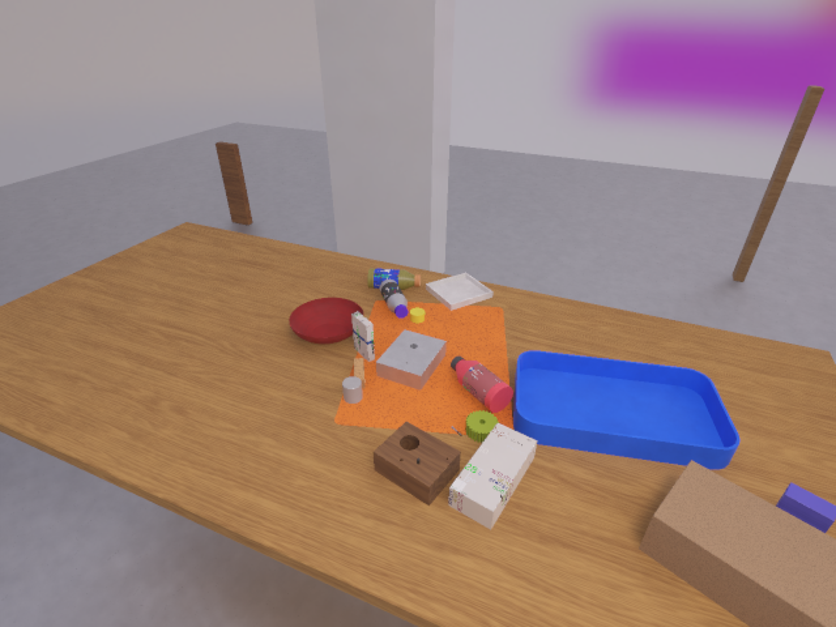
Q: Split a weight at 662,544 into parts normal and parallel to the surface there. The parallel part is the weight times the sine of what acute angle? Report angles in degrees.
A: 90 deg
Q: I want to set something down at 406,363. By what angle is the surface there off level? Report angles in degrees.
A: 2 deg
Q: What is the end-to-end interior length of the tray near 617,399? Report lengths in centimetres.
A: 34.6 cm
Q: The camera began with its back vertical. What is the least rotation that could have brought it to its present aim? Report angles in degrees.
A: 33 deg
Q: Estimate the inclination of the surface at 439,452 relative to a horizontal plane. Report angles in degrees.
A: 0 deg
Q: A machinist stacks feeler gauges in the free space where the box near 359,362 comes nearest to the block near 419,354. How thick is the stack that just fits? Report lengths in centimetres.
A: 2.4 cm
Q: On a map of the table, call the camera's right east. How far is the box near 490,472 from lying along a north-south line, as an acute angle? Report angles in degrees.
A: 34 deg
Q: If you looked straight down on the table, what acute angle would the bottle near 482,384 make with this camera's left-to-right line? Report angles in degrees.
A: 56 deg
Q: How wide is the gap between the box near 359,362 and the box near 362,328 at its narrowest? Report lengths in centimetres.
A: 1.9 cm
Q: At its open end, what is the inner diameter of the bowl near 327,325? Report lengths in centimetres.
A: 16.2 cm
